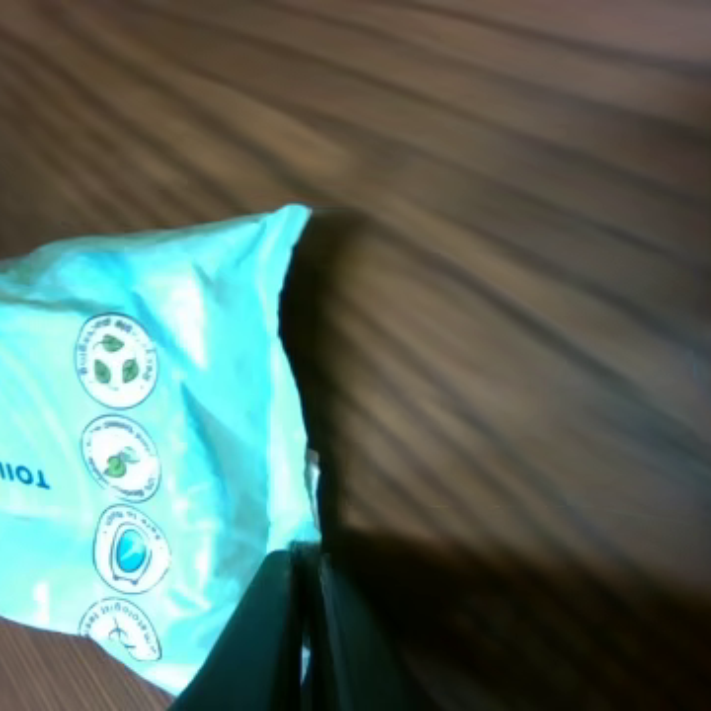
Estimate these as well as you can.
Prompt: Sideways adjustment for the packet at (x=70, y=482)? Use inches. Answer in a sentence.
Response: The side-to-side move that centers the gripper on the packet at (x=70, y=482) is 1.5 inches to the left.

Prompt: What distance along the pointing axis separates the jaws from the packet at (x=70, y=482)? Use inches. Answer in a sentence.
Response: Moving straight along its axis, the tool tip reaches the level of the packet at (x=70, y=482) after 0.4 inches.

